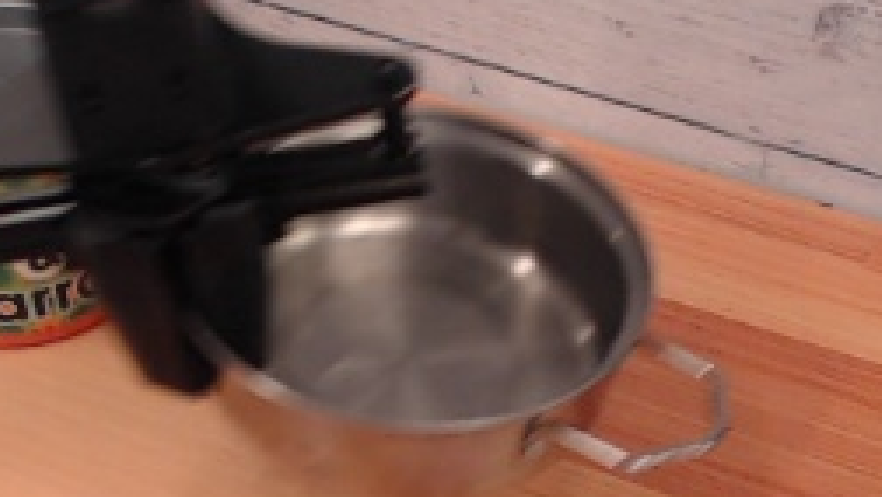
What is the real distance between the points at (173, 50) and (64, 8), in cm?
2.1
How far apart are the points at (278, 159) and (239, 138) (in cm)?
2.1
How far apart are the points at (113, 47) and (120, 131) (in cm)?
1.9
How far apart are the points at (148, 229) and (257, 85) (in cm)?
3.7
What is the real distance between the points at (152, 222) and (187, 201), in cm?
0.9
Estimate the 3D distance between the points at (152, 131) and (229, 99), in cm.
1.8
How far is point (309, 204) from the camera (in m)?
0.422
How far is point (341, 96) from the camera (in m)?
0.402
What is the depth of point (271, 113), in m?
0.401
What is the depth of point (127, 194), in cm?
41.7
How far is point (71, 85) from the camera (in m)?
0.383
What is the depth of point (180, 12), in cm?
37.5
